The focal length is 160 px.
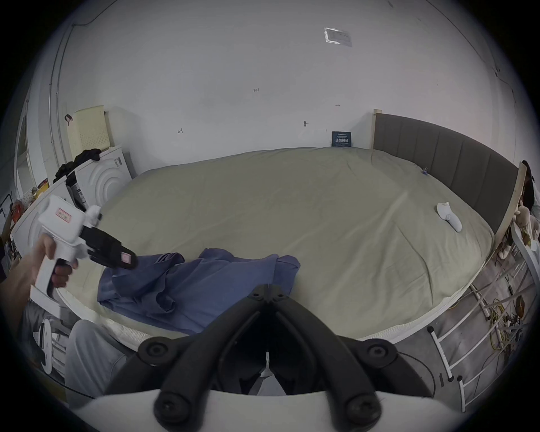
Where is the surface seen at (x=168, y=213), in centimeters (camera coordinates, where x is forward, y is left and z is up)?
(48.6, 35.6, 1.0)

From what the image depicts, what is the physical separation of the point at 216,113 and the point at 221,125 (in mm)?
105

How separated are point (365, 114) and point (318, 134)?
46.2cm

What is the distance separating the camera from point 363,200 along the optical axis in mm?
452

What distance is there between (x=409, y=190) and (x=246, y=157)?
884 mm

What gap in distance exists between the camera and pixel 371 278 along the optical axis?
0.246 m

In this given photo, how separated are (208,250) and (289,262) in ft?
0.565

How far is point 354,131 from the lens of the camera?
3.551 ft

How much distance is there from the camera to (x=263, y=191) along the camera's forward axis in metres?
0.547

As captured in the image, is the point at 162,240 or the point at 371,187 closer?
the point at 162,240

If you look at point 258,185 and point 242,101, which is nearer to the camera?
point 258,185

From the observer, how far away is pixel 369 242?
1.037 ft

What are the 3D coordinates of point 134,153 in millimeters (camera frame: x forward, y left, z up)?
(1075, 1276, 596)

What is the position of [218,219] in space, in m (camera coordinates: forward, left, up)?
(0.435, 0.145, -0.009)

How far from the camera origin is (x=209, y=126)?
1.044 metres

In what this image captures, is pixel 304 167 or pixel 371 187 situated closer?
pixel 371 187

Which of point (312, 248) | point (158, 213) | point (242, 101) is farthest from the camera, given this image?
point (242, 101)

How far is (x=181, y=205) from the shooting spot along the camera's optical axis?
0.525 meters

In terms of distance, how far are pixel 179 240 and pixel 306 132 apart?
1139mm

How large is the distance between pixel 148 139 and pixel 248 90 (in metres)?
0.942

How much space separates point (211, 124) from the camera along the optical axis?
103.4cm

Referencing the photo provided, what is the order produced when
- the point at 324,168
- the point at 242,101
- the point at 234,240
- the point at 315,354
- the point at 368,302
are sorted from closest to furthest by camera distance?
the point at 315,354 < the point at 368,302 < the point at 234,240 < the point at 324,168 < the point at 242,101

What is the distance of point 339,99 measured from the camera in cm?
94.4
